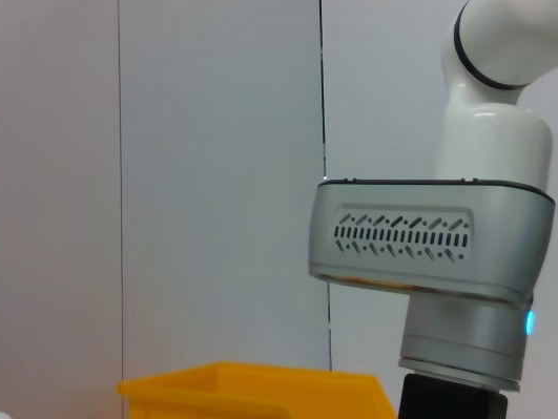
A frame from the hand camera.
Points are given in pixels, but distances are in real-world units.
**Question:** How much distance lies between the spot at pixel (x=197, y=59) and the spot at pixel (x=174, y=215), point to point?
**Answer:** 199 millimeters

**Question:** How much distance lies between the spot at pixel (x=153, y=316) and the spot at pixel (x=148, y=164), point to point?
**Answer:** 166 millimeters

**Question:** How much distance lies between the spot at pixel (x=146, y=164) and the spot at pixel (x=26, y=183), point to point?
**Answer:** 151 millimeters

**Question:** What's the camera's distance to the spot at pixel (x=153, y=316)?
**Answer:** 685 millimeters

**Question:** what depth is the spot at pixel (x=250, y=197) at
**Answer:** 844 millimeters

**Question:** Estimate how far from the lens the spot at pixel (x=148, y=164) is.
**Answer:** 699 millimeters

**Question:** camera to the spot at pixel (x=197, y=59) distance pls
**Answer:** 782 millimeters

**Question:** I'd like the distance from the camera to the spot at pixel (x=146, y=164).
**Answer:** 697 millimeters

